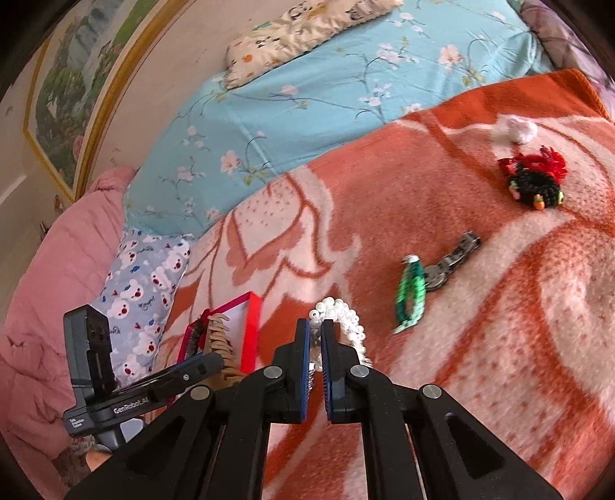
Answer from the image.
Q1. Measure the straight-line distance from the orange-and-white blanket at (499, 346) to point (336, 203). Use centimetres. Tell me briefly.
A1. The distance separating the orange-and-white blanket at (499, 346) and point (336, 203) is roughly 36.6 centimeters.

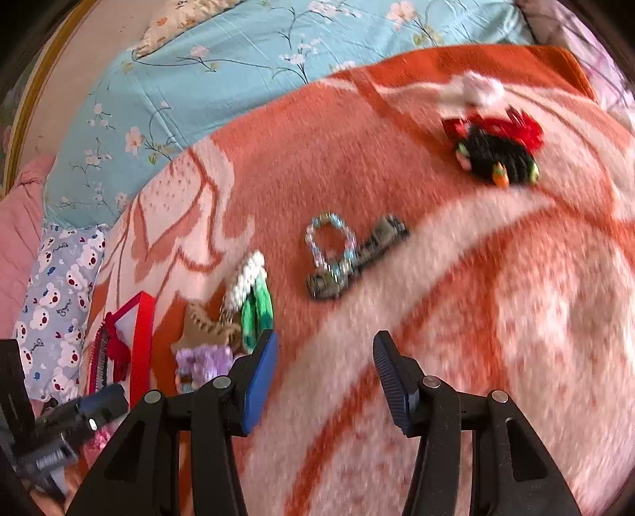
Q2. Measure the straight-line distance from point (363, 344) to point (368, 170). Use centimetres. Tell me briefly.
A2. The distance separating point (363, 344) and point (368, 170) is roughly 15.5 centimeters.

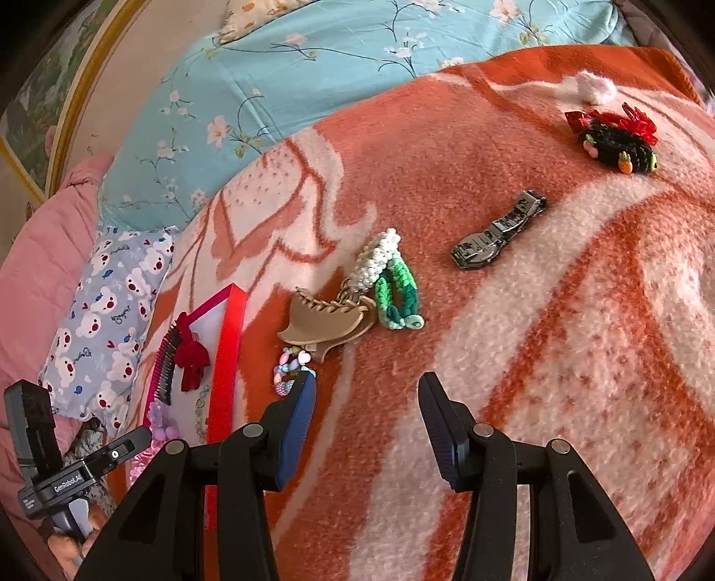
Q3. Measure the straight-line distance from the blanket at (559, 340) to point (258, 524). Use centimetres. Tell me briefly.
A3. The distance separating the blanket at (559, 340) and point (258, 524) is roughly 15.0 centimeters.

